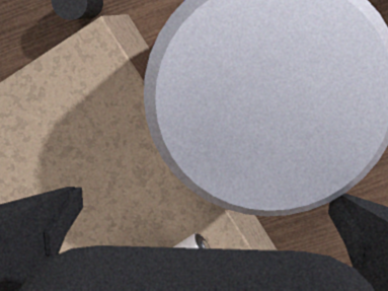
Distance and direction, both horizontal and vertical, from the gripper's aim to the box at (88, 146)? Roughly is fine. -> Translate 5 centimeters left and 0 centimeters up.
In the end effector's frame, what displacement reaches the cap? Roughly is fine. -> 6 centimeters left, 6 centimeters up and 7 centimeters forward in the hand's frame.
What distance separates the box from the camera? Roughly is fine. -> 18 centimeters.
